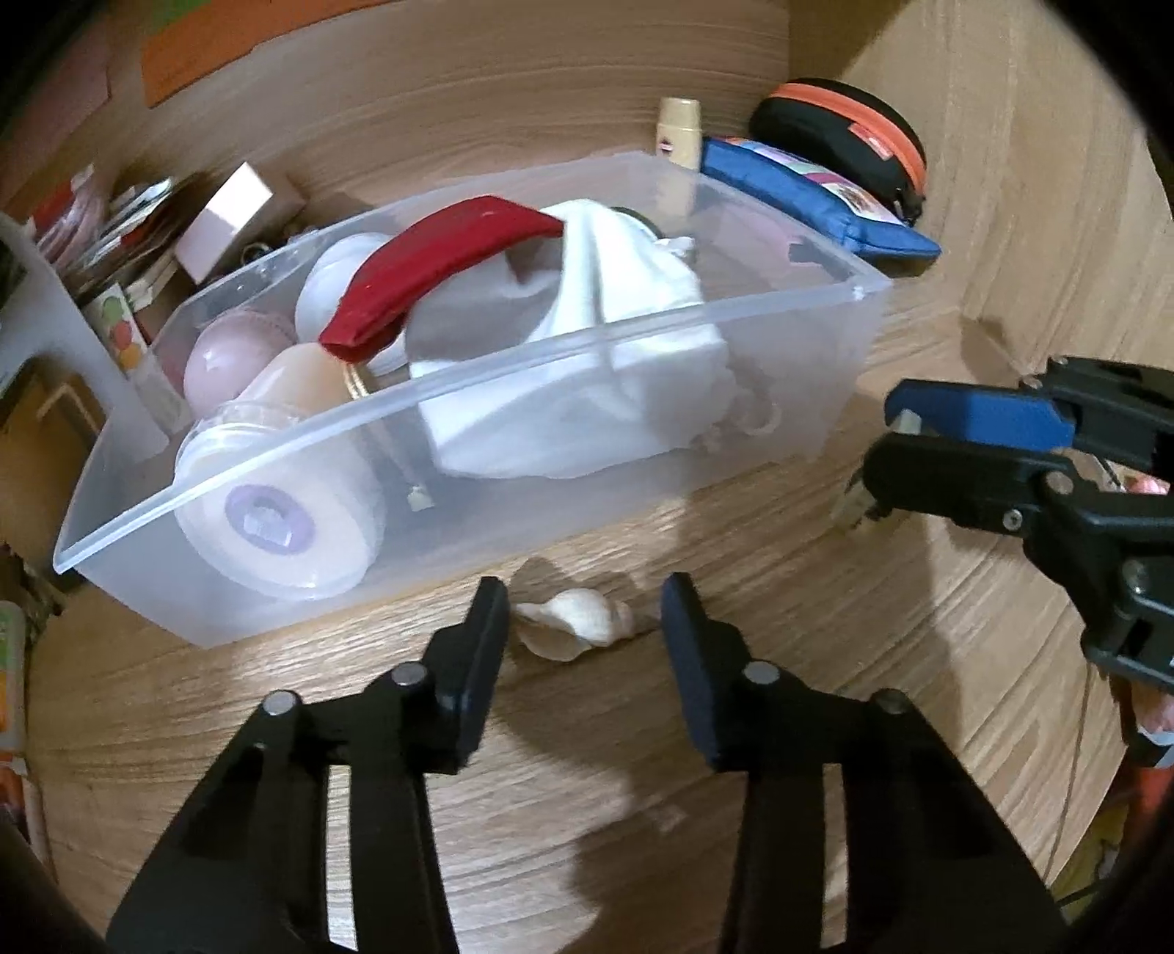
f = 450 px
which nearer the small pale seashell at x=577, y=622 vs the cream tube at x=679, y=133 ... small pale seashell
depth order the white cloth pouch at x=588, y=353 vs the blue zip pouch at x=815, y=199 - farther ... blue zip pouch
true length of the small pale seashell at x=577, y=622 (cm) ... 3.2
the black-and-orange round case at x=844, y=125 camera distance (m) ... 0.201
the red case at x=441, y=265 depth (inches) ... 3.6
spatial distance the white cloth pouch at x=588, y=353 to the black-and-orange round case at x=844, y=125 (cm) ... 30.3
